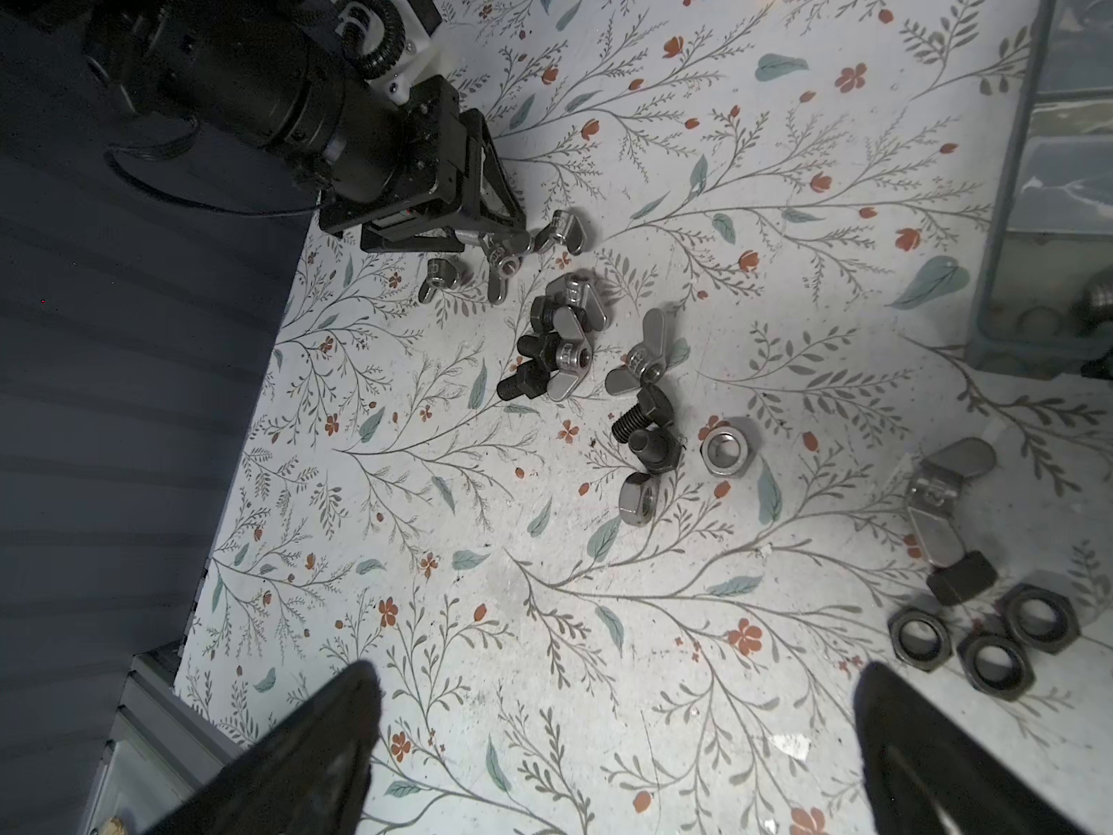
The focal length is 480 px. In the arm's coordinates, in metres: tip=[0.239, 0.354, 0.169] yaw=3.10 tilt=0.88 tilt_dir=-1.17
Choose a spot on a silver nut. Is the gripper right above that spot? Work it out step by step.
Silver nut: pixel (640, 486)
Going straight down, the gripper lands at: (763, 621)
Offset right in the picture ≈ -0.052 m
Offset up in the picture ≈ 0.060 m
Picture right, in the arm's axes = (cos(yaw), sin(yaw)) = (cos(3.10), sin(3.10)) = (-0.999, 0.042)
Picture up, in the arm's axes = (-sin(yaw), cos(yaw)) = (-0.042, -0.999)
Move = offset right · picture right + offset up · picture up = -0.052 · (-0.999, 0.042) + 0.060 · (-0.042, -0.999) = (0.049, -0.062) m
Target = tip + move = (0.239, 0.354) + (0.049, -0.062) = (0.288, 0.292) m
Length of the move = √(0.049² + (-0.062)²) = 0.079 m
Lined up (within 0.02 m)? 0.079 ≥ 0.02, so no
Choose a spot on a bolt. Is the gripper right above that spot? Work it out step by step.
Bolt: pixel (654, 412)
Going straight down, the gripper lands at: (763, 621)
Offset right in the picture ≈ -0.043 m
Offset up in the picture ≈ 0.097 m
Picture right, in the arm's axes = (cos(yaw), sin(yaw)) = (cos(3.10), sin(3.10)) = (-0.999, 0.042)
Picture up, in the arm's axes = (-sin(yaw), cos(yaw)) = (-0.042, -0.999)
Move = offset right · picture right + offset up · picture up = -0.043 · (-0.999, 0.042) + 0.097 · (-0.042, -0.999) = (0.039, -0.099) m
Target = tip + move = (0.239, 0.354) + (0.039, -0.099) = (0.278, 0.255) m
Length of the move = √(0.039² + (-0.099)²) = 0.106 m
Lined up (within 0.02 m)? 0.106 ≥ 0.02, so no
